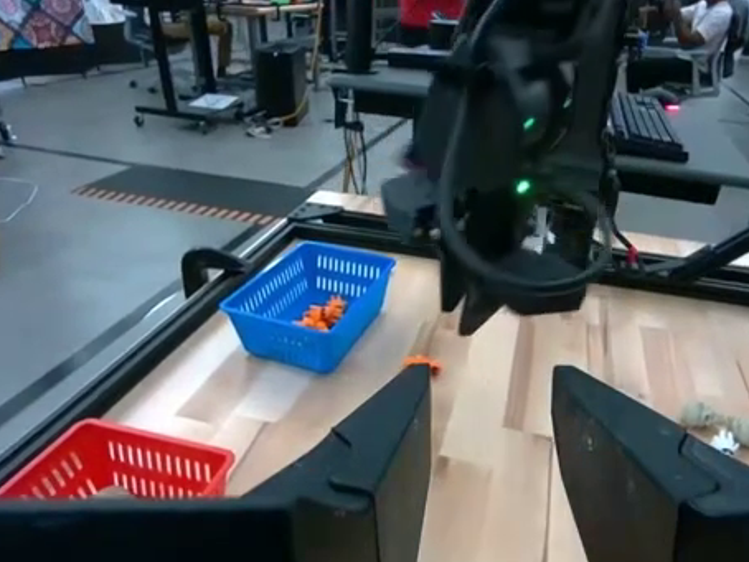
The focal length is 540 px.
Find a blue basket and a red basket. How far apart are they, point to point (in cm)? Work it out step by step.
Blue basket: pixel (325, 271), depth ≈ 59.8 cm
Red basket: pixel (104, 455), depth ≈ 35.0 cm
Difference across the image ≈ 16.1 cm
Depth difference = 59.8 - 35.0 = 24.8 cm
Total distance = √(difference across the image² + depth difference²) = √(16.1² + 24.8²) = 29.6 cm
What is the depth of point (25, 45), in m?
4.513
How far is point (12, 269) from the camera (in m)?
2.195
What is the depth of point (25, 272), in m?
2.176
